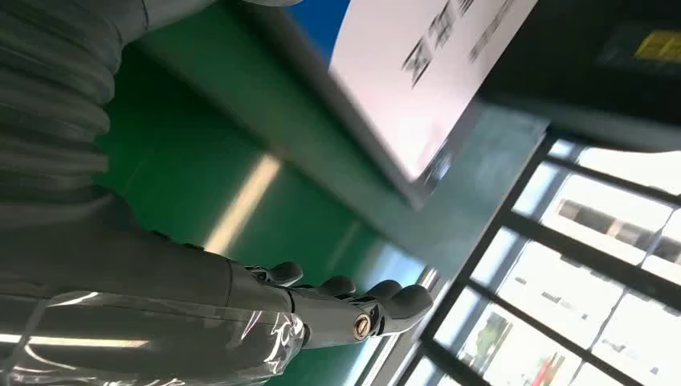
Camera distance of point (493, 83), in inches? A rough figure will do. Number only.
12

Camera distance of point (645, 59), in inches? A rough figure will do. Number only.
9

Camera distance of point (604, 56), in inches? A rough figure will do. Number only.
10

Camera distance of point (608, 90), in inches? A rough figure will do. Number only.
9

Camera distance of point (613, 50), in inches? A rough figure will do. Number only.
10

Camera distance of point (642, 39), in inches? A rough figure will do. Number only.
9

